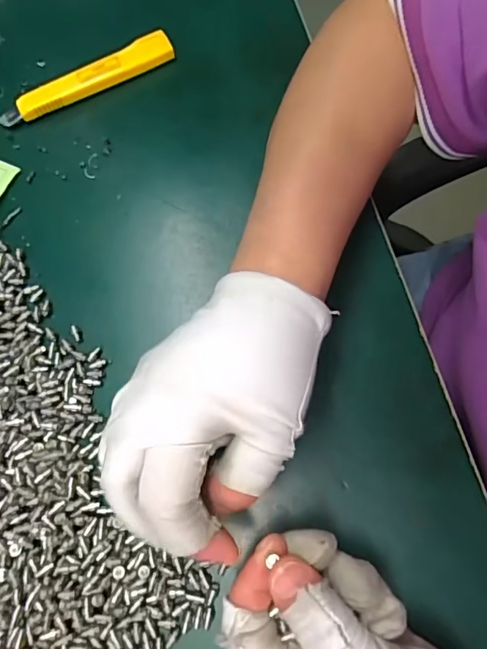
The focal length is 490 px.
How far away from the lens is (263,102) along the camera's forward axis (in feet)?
1.089

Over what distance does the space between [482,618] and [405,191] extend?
1.144 feet

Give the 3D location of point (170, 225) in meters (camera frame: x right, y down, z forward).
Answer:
(-0.046, -0.063, 0.316)

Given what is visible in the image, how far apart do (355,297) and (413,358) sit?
49 millimetres

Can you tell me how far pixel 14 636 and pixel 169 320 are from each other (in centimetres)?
17.8

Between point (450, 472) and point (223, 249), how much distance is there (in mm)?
181

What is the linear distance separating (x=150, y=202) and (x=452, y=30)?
0.196 m

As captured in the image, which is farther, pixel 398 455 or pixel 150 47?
pixel 150 47

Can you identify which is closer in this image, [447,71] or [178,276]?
[447,71]

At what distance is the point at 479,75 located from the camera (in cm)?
24.2

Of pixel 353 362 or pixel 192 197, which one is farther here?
pixel 192 197

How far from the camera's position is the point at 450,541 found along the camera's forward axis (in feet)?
0.851

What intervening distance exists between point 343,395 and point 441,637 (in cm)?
12.8

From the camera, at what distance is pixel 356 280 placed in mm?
298

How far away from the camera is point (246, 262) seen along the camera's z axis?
23.1 cm

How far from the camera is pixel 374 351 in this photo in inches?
11.20

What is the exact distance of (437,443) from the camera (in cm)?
26.7

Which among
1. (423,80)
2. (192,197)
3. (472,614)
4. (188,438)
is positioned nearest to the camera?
(188,438)

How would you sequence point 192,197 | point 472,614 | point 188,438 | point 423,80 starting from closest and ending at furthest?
1. point 188,438
2. point 472,614
3. point 423,80
4. point 192,197

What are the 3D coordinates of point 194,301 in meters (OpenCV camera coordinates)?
(-0.030, -0.014, 0.301)

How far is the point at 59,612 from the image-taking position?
0.821ft

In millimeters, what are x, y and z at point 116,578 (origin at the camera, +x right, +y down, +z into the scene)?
(-65, 129, 255)

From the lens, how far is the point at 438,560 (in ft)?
0.850
